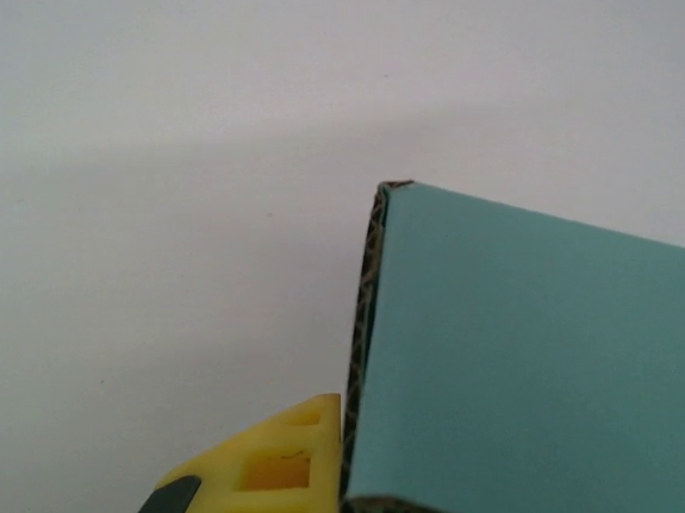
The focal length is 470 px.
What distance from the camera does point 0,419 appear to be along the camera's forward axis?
0.137 meters

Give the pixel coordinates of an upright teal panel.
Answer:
(536,358)

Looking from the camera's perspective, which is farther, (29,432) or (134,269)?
(134,269)

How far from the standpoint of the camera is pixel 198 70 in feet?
0.738

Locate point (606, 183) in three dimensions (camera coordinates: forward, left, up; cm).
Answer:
(20.3, -11.6, 3.2)

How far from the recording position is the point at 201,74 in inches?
8.79

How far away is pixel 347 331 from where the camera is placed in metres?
0.159

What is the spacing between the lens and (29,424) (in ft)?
0.448

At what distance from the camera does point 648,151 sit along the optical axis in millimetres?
216

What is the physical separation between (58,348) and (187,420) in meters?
0.050

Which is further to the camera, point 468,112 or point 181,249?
point 468,112

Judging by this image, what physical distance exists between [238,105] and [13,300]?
120 mm

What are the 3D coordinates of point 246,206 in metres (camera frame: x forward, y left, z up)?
(0.184, 0.038, 0.020)

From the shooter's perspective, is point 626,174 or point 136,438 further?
point 626,174

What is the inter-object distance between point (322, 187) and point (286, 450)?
13.3 cm

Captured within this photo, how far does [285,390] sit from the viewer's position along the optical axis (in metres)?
0.147

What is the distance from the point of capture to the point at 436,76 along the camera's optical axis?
235mm

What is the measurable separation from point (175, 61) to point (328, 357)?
0.551ft
